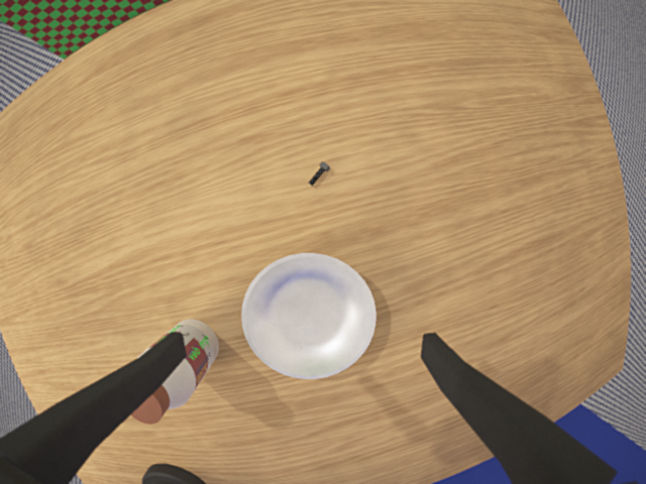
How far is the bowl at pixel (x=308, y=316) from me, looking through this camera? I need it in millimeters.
Roughly 241 millimeters.
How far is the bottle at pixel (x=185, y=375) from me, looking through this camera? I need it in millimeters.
Roughly 171 millimeters.
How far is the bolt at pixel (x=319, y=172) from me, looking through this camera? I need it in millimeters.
Roughly 231 millimeters.
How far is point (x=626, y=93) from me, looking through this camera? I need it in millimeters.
Roughly 1121 millimeters.
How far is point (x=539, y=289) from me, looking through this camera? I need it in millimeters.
Roughly 254 millimeters.
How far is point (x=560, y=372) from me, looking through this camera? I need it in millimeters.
Roughly 265 millimeters.
